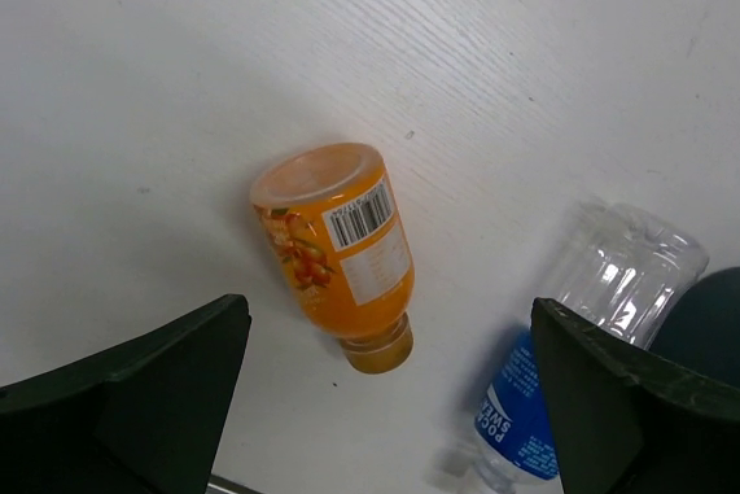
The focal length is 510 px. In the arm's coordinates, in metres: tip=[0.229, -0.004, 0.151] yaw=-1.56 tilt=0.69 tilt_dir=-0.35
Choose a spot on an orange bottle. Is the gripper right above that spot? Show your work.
Orange bottle: pixel (324, 204)
Spot straight below the gripper: (346, 249)
Gap right in the picture ≈ -0.009 m
Gap up in the picture ≈ 0.021 m
Picture right, in the arm's axes = (cos(yaw), sin(yaw)) = (cos(-1.56), sin(-1.56)) = (0.011, -1.000)
Picture up, in the arm's axes = (-sin(yaw), cos(yaw)) = (1.000, 0.011)
Move = gap right * picture right + gap up * picture up = -0.009 * (0.011, -1.000) + 0.021 * (1.000, 0.011) = (0.021, 0.009) m
Target = tip + move = (0.229, -0.004) + (0.021, 0.009) = (0.250, 0.005) m
Distance to move = sqrt(0.021^2 + 0.009^2) = 0.023 m
Lined up (within 0.02 m)? 0.023 >= 0.02, so no
